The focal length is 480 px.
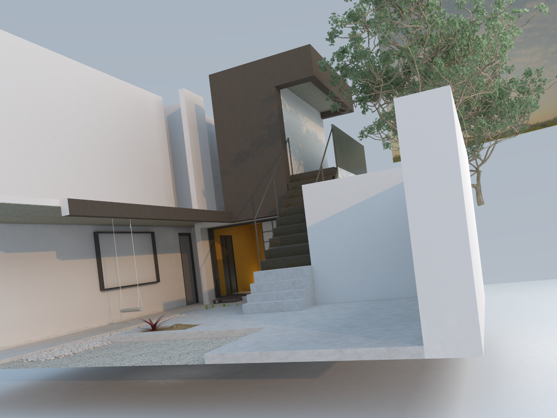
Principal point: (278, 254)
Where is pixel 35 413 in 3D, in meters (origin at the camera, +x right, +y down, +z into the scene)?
(-3.28, 2.15, 6.47)

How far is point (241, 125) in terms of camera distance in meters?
11.8

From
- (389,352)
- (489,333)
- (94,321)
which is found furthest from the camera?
(94,321)

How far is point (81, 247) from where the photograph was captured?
1005 centimetres

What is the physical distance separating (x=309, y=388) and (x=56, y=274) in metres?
5.92

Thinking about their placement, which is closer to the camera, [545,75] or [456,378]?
[456,378]

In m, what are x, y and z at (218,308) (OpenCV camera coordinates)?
(-1.29, 1.18, 10.43)

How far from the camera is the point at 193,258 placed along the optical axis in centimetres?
1385

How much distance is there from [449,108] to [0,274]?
772 centimetres

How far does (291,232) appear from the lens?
1011 centimetres

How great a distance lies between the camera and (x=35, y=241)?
9.04 metres

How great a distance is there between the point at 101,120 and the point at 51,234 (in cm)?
317

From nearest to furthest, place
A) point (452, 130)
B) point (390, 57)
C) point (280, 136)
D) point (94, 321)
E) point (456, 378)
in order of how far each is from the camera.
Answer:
point (452, 130), point (456, 378), point (390, 57), point (94, 321), point (280, 136)

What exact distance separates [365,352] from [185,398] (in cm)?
292

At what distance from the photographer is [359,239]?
8594 millimetres

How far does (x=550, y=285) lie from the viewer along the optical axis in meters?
13.7

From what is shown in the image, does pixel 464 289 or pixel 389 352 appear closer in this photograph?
pixel 464 289

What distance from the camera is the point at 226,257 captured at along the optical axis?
1393 centimetres

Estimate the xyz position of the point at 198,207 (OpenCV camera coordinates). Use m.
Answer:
(-2.13, -1.26, 12.84)

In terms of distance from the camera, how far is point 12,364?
6.85m

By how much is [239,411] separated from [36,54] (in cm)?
829

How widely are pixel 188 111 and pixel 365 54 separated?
18.6 feet

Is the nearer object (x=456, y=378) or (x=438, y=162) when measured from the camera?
(x=438, y=162)
